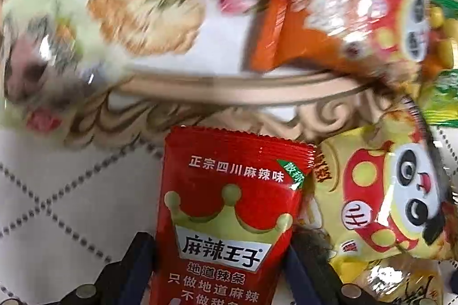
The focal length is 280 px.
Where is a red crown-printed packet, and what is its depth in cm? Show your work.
Position in the image: (223, 219)
Opposite edges: (156, 249), (281, 267)
Apparent size = √((281 - 156)² + (267 - 249)²) = 126 px
Actual size ≈ 5.0 cm
Distance = focal length × actual size / apparent size = 280 × 5.0 / 126 = 11.1 cm
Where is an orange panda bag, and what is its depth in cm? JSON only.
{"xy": [344, 13], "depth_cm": 8.6}
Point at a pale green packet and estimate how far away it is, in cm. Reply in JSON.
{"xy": [47, 76], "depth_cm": 9.5}
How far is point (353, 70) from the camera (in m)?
0.102
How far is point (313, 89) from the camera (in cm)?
10.9
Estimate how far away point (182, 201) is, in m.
0.103
